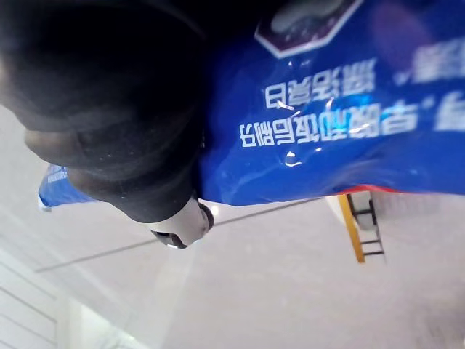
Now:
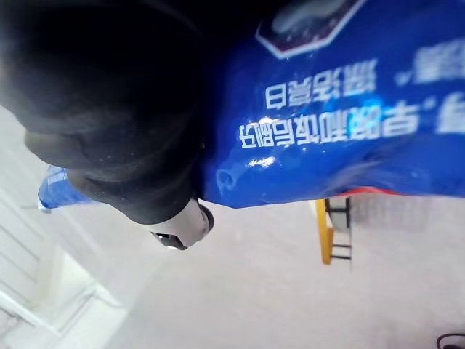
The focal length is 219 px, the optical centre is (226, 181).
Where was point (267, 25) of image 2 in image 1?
on the gripper
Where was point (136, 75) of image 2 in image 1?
on the gripper
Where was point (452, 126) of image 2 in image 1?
on the gripper
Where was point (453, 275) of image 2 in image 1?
out of view
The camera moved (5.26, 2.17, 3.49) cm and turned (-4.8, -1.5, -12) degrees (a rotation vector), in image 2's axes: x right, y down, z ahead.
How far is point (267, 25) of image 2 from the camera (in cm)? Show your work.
In image 1: it moves with the camera, so can't triangulate
Estimated depth ≈ 5.5 cm
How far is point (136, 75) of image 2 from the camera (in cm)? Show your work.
In image 1: it moves with the camera, so can't triangulate
Estimated depth ≈ 5.2 cm
